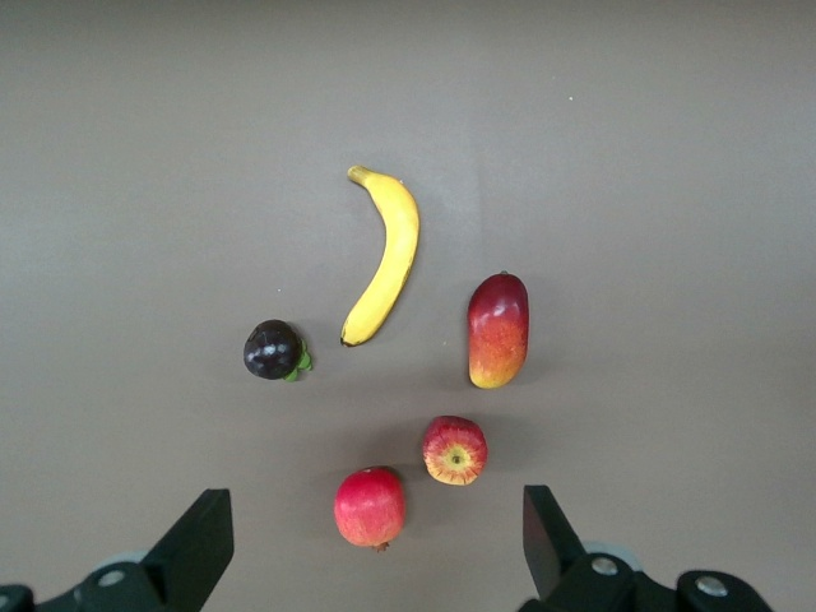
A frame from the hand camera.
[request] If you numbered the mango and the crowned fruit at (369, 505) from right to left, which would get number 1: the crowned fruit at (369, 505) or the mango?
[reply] The mango
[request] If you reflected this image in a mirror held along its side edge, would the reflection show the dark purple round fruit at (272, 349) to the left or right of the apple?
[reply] Right
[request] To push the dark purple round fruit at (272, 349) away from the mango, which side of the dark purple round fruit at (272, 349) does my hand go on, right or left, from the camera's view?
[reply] Right
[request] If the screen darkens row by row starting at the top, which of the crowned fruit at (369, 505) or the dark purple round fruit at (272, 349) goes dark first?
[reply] The dark purple round fruit
